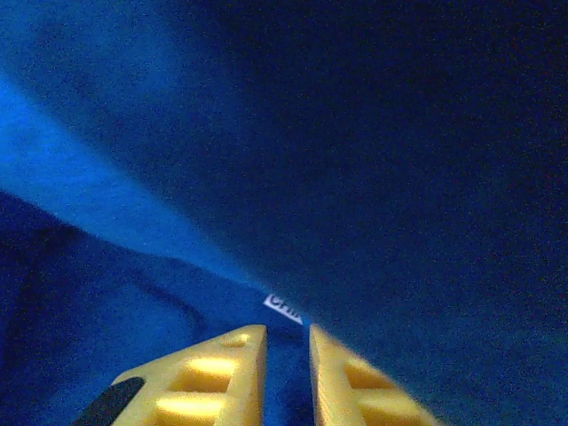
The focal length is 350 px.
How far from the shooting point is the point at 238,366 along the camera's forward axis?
0.223 feet

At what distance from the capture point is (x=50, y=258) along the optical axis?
22.0 centimetres

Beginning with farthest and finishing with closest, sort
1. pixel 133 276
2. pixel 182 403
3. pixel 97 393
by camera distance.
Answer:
pixel 133 276
pixel 97 393
pixel 182 403

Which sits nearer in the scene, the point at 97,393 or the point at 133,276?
the point at 97,393

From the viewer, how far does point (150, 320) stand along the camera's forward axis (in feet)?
0.626

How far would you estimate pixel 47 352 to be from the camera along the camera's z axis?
0.593 ft

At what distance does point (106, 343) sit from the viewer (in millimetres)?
184

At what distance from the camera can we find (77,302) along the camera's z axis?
0.200 m

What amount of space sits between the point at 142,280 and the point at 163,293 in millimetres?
18

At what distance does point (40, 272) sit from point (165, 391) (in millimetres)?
202

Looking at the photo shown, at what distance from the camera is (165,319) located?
190mm

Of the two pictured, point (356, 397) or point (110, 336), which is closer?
point (356, 397)

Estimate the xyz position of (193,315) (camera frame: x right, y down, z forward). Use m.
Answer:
(-0.052, 0.058, 0.191)

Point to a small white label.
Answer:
(284, 309)

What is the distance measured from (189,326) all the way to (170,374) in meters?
0.129

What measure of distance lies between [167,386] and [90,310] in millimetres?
164

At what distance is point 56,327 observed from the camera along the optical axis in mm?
190

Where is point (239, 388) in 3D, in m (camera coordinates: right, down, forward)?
(-0.009, 0.031, 0.061)
